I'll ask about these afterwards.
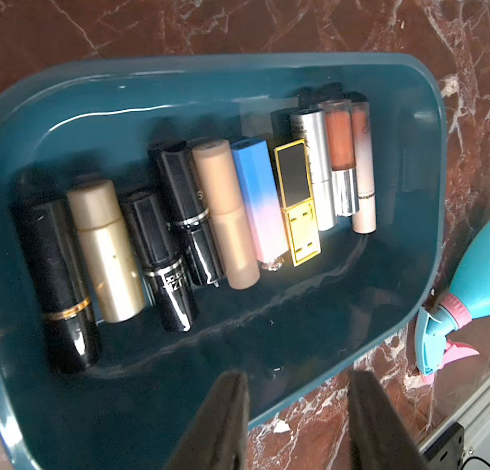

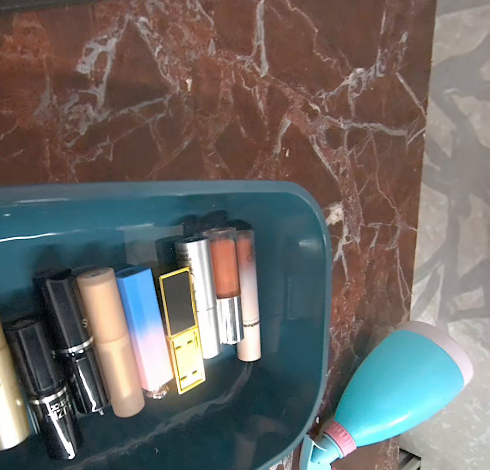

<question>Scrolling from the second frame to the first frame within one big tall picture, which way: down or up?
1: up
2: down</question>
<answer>2</answer>
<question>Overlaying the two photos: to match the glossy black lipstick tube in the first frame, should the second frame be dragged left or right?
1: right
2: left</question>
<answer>1</answer>
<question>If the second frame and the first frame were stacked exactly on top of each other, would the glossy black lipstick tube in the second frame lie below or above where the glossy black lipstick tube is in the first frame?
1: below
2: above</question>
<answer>1</answer>
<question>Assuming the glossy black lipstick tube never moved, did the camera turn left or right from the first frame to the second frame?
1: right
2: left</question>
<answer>1</answer>
